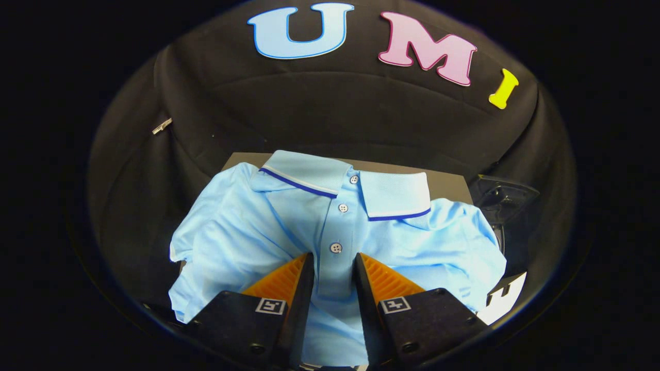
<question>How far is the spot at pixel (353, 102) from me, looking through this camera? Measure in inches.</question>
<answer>20.3 in</answer>
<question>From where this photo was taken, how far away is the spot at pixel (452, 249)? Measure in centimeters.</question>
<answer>13.6 cm</answer>
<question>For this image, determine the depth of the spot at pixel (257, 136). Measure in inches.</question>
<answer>25.1 in</answer>
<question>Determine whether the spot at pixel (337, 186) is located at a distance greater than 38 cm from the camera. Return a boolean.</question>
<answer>False</answer>
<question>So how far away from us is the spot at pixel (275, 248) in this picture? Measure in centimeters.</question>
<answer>13.9 cm</answer>
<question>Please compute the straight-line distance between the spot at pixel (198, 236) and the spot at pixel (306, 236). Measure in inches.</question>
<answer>4.6 in</answer>
